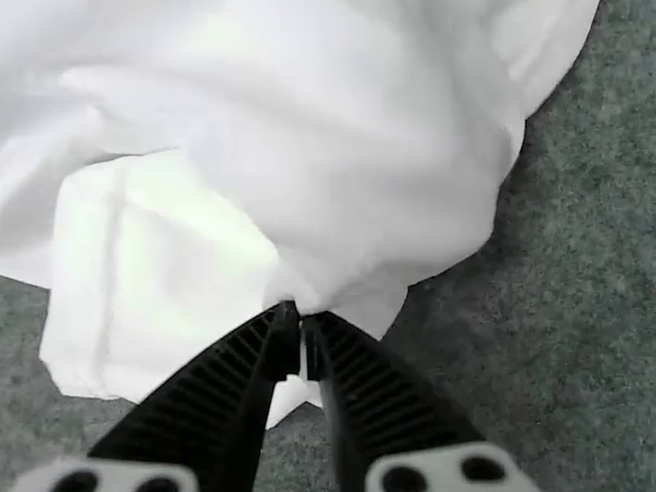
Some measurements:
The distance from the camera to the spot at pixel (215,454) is 0.081 metres.
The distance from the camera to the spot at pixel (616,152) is 0.176 metres.
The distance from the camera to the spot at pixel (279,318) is 0.125 metres.
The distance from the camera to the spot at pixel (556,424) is 0.183 metres.
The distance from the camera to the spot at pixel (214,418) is 0.089 metres.
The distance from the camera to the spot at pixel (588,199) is 0.177 metres.
